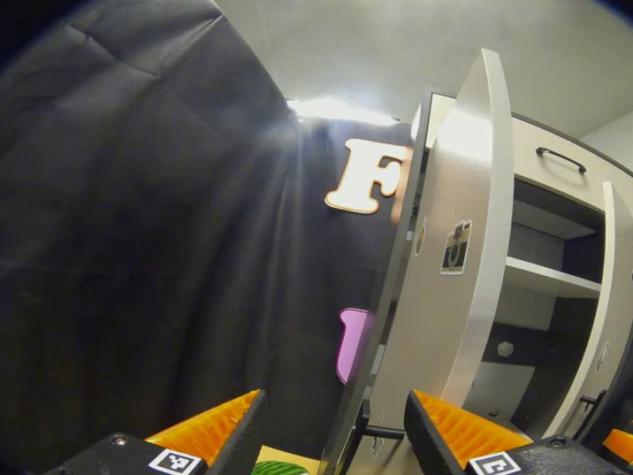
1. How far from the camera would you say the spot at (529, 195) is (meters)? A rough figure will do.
About 0.42 meters from the camera.
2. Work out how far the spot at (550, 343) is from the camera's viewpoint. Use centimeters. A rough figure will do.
That's 49 centimeters.
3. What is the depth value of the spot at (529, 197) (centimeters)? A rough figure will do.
The depth is 43 centimeters.
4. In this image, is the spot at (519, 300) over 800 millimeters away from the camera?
no
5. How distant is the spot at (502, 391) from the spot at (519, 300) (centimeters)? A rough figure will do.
Estimated: 29 centimeters.
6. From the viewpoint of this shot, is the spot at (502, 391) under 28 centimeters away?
no
